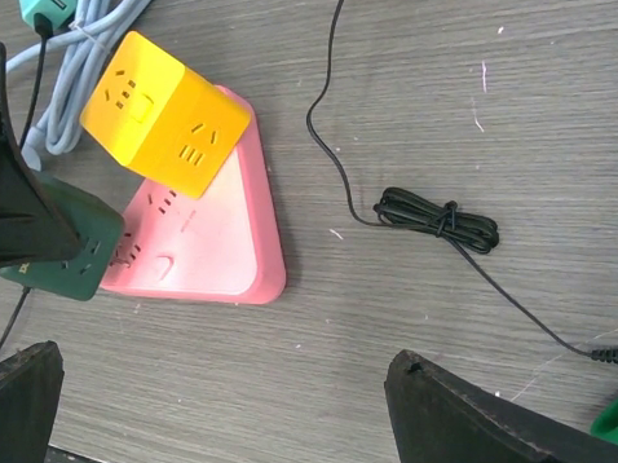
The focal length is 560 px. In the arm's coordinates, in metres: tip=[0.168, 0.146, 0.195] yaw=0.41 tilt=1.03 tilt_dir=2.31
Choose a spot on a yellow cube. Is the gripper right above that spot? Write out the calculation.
Yellow cube: at (160, 117)
Where the gripper would land: (383, 349)
Gap right in the picture ~ -0.085 m
Gap up in the picture ~ 0.115 m
Picture right, in the arm's axes = (cos(yaw), sin(yaw)) = (cos(0.41), sin(0.41)) = (0.917, 0.399)
Picture up, in the arm's axes = (-sin(yaw), cos(yaw)) = (-0.399, 0.917)
Move = gap right * picture right + gap up * picture up = -0.085 * (0.917, 0.399) + 0.115 * (-0.399, 0.917) = (-0.124, 0.072) m
New position = tip + move = (0.168, 0.146) + (-0.124, 0.072) = (0.044, 0.218) m
Distance to move = sqrt((-0.124)**2 + 0.072**2) = 0.143 m
Lined up (within 0.02 m)? 0.143 >= 0.02, so no
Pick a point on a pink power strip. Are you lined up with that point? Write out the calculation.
Pink power strip: at (199, 246)
Where the gripper would land: (383, 349)
Gap right in the picture ~ -0.095 m
Gap up in the picture ~ 0.059 m
Picture right, in the arm's axes = (cos(yaw), sin(yaw)) = (cos(0.41), sin(0.41)) = (0.917, 0.399)
Picture up, in the arm's axes = (-sin(yaw), cos(yaw)) = (-0.399, 0.917)
Move = gap right * picture right + gap up * picture up = -0.095 * (0.917, 0.399) + 0.059 * (-0.399, 0.917) = (-0.111, 0.016) m
New position = tip + move = (0.168, 0.146) + (-0.111, 0.016) = (0.057, 0.162) m
Distance to move = sqrt((-0.111)**2 + 0.016**2) = 0.112 m
Lined up (within 0.02 m)? 0.112 >= 0.02, so no
